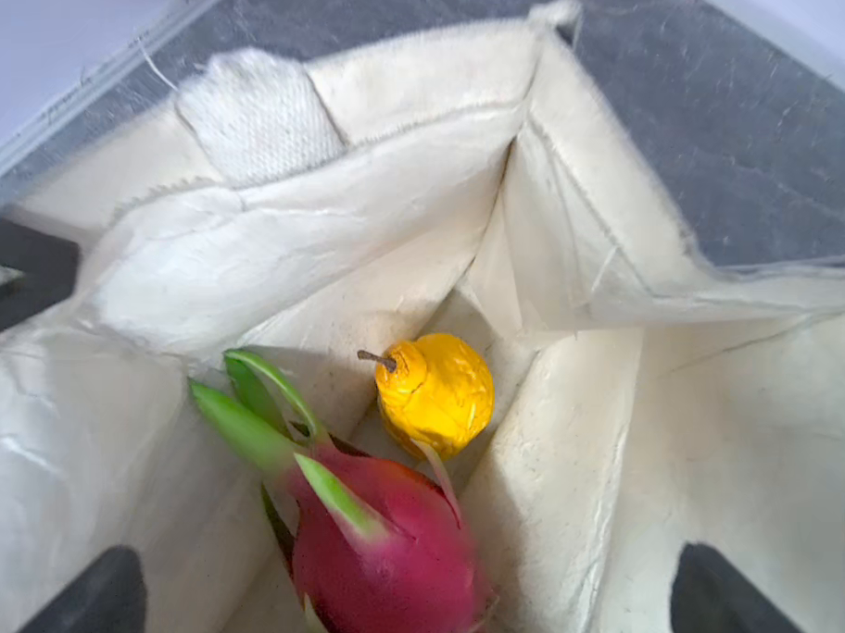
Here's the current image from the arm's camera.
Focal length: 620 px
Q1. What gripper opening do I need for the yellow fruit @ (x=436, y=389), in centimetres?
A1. ~6.5cm

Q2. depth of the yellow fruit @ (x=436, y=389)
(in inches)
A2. ~13.6in

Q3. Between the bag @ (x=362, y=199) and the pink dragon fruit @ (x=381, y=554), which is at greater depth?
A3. the pink dragon fruit

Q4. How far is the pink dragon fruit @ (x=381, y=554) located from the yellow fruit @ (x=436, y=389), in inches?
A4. ~3.5in

